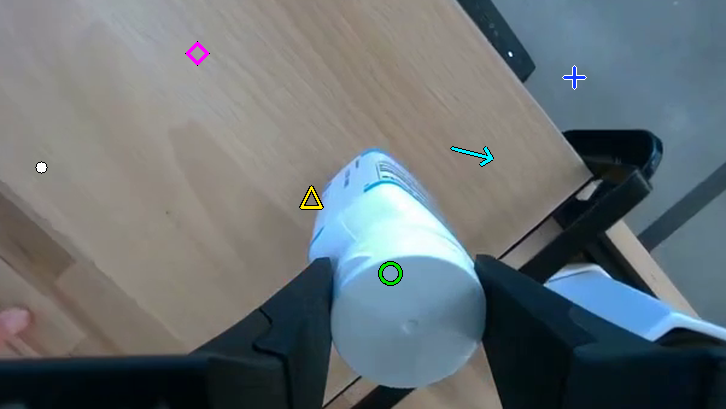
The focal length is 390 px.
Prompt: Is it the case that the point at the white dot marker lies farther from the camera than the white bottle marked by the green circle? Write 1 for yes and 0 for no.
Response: 1

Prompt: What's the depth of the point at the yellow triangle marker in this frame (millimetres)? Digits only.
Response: 172

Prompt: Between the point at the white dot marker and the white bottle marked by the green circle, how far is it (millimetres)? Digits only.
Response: 167

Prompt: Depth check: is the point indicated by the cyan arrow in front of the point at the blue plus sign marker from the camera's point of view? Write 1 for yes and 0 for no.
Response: 1

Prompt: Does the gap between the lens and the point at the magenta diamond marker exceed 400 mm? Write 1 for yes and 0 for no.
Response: 0

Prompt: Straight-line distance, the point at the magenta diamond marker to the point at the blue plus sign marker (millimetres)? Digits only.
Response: 1253

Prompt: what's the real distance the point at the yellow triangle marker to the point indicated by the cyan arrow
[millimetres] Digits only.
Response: 82

